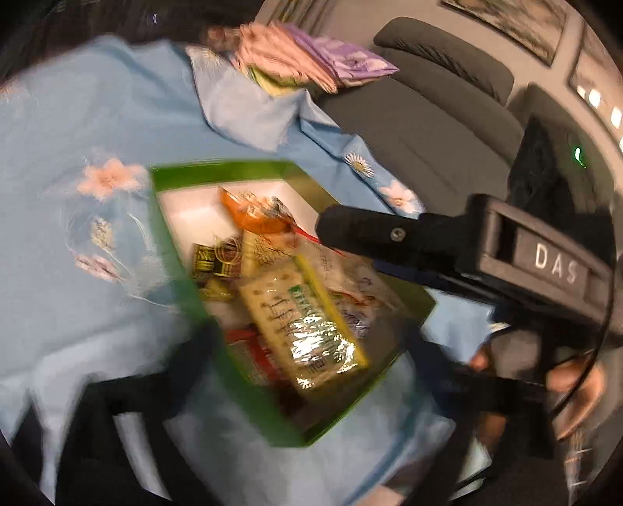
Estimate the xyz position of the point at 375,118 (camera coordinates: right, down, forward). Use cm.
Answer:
(17.1, -36.7, 55.4)

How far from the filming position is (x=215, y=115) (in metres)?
0.431

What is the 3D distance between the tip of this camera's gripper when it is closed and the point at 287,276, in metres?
0.042

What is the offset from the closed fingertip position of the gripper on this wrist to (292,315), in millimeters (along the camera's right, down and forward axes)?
(-12, 5, 23)

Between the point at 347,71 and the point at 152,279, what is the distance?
0.659 m

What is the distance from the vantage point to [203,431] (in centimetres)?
12.5

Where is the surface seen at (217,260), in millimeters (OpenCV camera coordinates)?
(-75, 5, 179)

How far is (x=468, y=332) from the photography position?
0.377m

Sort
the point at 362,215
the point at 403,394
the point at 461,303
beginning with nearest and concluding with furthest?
1. the point at 362,215
2. the point at 403,394
3. the point at 461,303

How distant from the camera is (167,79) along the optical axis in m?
0.335

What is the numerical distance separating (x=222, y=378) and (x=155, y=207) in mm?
153

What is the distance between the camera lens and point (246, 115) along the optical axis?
44.0cm

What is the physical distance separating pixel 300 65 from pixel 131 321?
0.641 metres

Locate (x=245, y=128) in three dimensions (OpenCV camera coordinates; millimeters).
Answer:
(-140, -268, 441)

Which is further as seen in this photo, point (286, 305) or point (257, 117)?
point (257, 117)

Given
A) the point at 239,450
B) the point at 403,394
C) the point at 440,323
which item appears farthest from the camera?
the point at 440,323

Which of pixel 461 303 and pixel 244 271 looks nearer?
pixel 244 271

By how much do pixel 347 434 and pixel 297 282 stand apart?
14.2cm

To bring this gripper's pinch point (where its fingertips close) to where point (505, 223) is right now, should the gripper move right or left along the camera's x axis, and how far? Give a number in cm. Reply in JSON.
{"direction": "right", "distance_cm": 4.8}

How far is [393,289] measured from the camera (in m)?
0.254

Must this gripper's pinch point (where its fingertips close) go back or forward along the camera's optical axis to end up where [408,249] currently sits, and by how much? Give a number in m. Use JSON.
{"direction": "back", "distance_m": 0.054}

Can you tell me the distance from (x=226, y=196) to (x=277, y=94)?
1.368 feet

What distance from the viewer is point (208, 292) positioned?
0.180 m

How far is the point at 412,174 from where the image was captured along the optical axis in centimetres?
51.8

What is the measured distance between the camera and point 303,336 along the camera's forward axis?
0.150 meters

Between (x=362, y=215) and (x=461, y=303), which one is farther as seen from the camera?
(x=461, y=303)

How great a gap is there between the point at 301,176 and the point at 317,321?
8.54 inches
